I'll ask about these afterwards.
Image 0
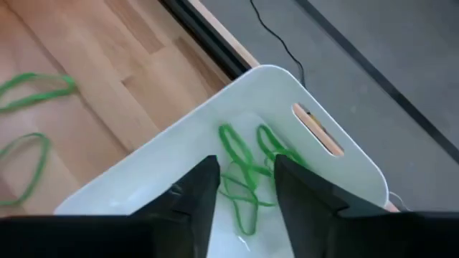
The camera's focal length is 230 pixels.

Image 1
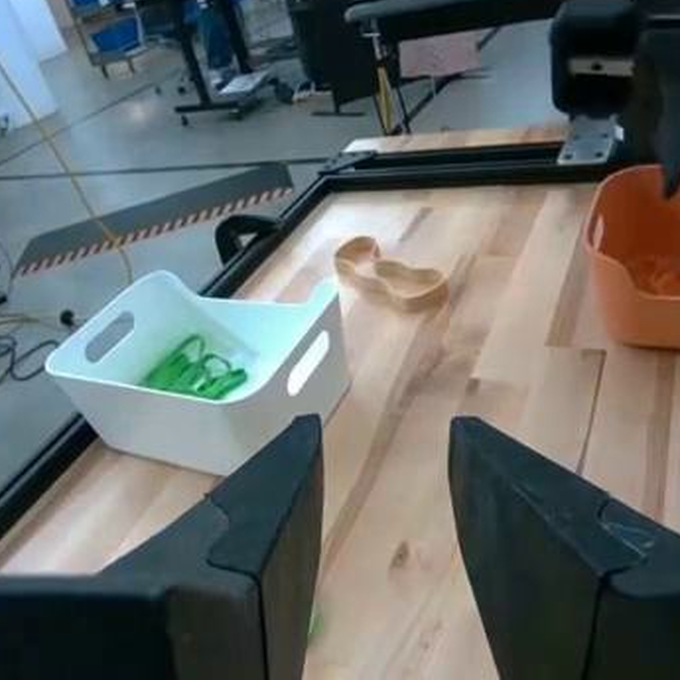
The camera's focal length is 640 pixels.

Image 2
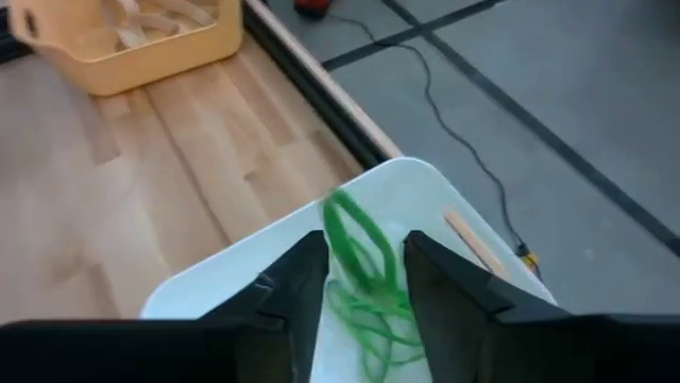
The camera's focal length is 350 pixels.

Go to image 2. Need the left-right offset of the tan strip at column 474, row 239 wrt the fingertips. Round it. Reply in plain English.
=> Probably 8 centimetres right.
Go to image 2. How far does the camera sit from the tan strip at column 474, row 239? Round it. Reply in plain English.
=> Roughly 22 centimetres from the viewpoint.
